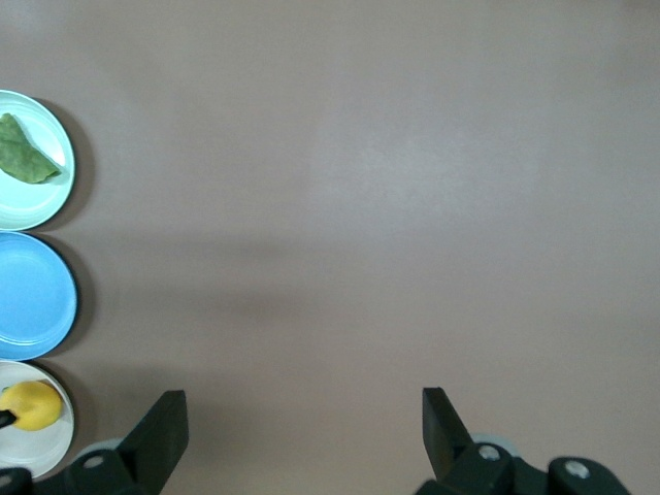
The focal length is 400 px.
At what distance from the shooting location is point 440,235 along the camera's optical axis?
597 mm

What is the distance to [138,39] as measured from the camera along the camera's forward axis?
0.569 metres

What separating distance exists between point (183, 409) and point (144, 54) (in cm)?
58.6

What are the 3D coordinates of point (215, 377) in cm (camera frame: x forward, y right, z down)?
(62.4, -18.4, 20.2)

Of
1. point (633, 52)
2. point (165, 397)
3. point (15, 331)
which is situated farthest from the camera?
point (15, 331)

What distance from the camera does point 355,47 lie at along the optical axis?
56.8 centimetres

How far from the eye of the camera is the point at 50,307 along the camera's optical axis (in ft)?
1.978

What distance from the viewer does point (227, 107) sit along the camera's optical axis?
0.579 metres

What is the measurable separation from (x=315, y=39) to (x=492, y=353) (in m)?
0.538

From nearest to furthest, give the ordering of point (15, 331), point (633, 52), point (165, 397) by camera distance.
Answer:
point (165, 397) → point (633, 52) → point (15, 331)

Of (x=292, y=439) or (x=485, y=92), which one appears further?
(x=292, y=439)

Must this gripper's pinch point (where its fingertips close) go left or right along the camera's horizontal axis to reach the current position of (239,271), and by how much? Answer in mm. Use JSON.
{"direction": "left", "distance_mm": 130}

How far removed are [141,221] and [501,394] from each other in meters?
0.616

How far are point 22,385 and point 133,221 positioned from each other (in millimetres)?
296

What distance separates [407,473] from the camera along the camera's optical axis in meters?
0.639

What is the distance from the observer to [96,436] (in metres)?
0.635

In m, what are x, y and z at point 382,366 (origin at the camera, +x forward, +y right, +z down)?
(0.619, 0.077, 0.183)

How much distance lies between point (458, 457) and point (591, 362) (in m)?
0.638

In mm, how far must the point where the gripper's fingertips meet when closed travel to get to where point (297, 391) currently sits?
491

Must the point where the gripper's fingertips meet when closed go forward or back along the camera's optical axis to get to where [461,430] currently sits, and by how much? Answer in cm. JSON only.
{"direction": "back", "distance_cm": 4.7}

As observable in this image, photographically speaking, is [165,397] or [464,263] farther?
[464,263]

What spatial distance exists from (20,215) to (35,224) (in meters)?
0.039

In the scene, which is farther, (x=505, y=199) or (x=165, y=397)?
(x=505, y=199)

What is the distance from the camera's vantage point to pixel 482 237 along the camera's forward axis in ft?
1.957

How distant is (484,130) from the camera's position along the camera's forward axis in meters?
0.579

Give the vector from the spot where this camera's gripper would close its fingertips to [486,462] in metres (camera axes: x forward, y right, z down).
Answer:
(-0.064, 0.050, -0.006)

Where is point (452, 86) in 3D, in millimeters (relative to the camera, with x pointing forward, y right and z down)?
(572, 173, -235)
